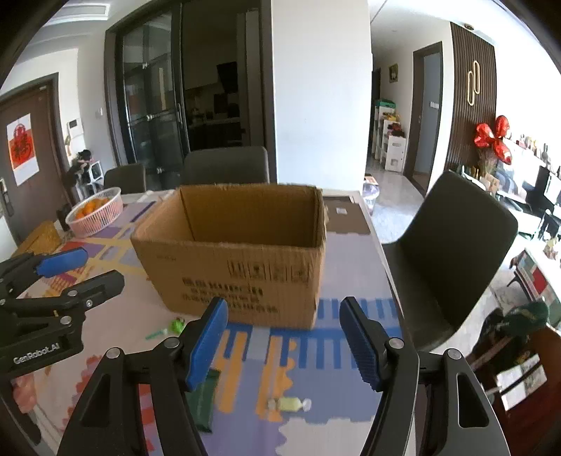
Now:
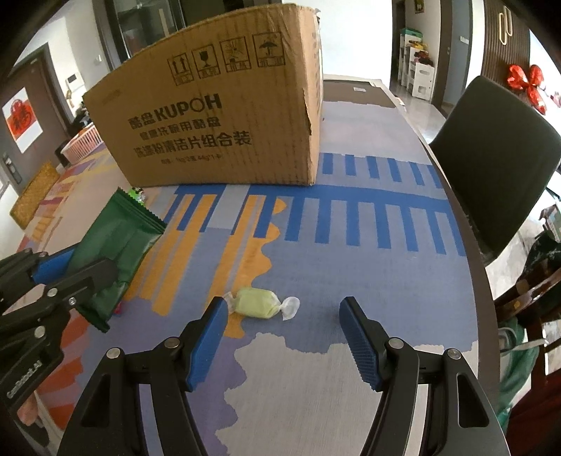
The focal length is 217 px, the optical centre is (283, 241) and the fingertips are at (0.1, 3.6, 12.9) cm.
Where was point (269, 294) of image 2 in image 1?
[296, 399]
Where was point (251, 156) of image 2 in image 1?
[276, 317]
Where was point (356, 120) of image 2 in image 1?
[339, 257]
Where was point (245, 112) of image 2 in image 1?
[277, 300]
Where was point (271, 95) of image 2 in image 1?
[296, 295]
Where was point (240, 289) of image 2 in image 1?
[279, 398]
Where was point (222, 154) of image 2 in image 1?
[256, 313]
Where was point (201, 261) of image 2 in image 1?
[248, 381]
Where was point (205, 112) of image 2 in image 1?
[250, 294]
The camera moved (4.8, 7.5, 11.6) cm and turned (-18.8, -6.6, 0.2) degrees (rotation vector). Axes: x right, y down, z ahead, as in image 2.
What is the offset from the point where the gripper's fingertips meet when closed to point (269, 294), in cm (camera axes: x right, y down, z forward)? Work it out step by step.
In image 1: (296, 399)
Lens distortion: large, but it mostly cancels out here
With the camera's turn undone = (296, 399) rotated by (18.8, 6.6, -0.2) degrees = (318, 309)
Shift in x = 318 - 269 = 49 px
Pixels from centre = 318 - 283 = 35 px
Depth = (focal length · move right - pixels from centre · move ahead) / shift = (217 · 4.8 - 35 · 11.6) / 49 = (1041.6 - 406) / 49 = 635.6 / 49 = 13.0 cm
Right of the camera = (x - centre x) · depth / focal length = (269 - 283) · 13.0 / 217 = -0.8 cm
Down from the camera = (y - centre y) · depth / focal length = (294 - 241) · 13.0 / 217 = 3.2 cm
From the fingertips = (right, down, depth) - fingertips = (-0.8, 3.2, 13.0) - (0.1, 3.6, 12.9) = (-0.9, -0.4, 0.1) cm
Between the fingers? yes
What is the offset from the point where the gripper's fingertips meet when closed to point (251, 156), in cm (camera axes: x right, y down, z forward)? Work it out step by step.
In image 1: (276, 317)
Lens distortion: too large to triangulate
Estimated depth ≈ 16.5 cm
Right of the camera ≈ -2.6 cm
Down from the camera ≈ -6.9 cm
From the fingertips = (right, down, depth) - fingertips = (-2.6, -6.9, 16.5) - (0.1, 3.6, 12.9) = (-2.7, -10.5, 3.6) cm
Between the fingers? no
